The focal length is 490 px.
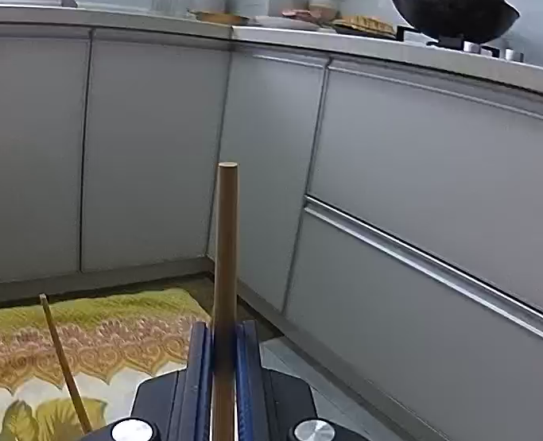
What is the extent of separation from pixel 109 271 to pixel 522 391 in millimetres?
1077

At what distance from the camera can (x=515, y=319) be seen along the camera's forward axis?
2.419 ft

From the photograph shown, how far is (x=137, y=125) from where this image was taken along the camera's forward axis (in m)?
1.213

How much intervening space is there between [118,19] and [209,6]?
0.654m

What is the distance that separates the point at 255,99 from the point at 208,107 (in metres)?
0.156

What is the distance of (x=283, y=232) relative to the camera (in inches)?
47.45

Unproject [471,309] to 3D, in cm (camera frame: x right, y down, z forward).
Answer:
(35.5, 15.6, 80.9)

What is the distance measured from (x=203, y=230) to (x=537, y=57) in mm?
1085

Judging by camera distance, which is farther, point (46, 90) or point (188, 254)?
point (188, 254)

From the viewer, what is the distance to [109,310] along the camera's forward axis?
69.3 cm

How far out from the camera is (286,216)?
1.187 m

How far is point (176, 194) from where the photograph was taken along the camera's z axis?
4.474 ft

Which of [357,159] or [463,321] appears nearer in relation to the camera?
[463,321]

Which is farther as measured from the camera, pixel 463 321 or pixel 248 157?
pixel 248 157

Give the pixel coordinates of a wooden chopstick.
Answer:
(226, 302)

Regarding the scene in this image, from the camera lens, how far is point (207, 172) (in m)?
1.398

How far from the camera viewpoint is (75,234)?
121.1 cm

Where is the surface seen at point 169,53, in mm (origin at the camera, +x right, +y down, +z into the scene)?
(-257, -431, 1194)
